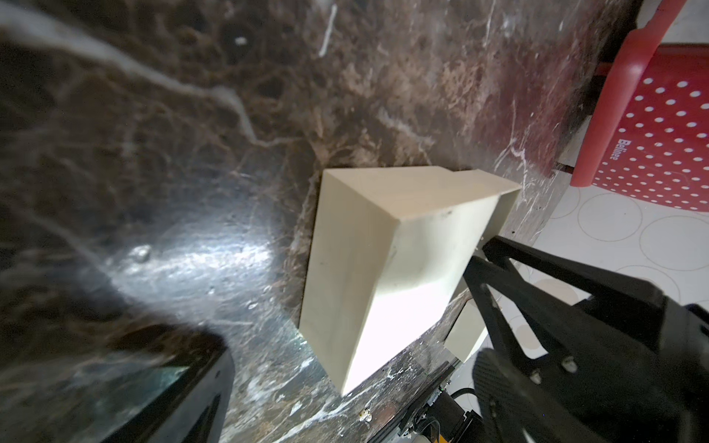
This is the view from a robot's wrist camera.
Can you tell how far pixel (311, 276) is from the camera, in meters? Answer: 0.104
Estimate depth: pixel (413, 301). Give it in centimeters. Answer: 10.2
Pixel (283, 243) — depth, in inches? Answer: 3.7
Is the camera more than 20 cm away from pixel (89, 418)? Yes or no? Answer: no
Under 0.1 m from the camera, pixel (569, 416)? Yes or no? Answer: yes
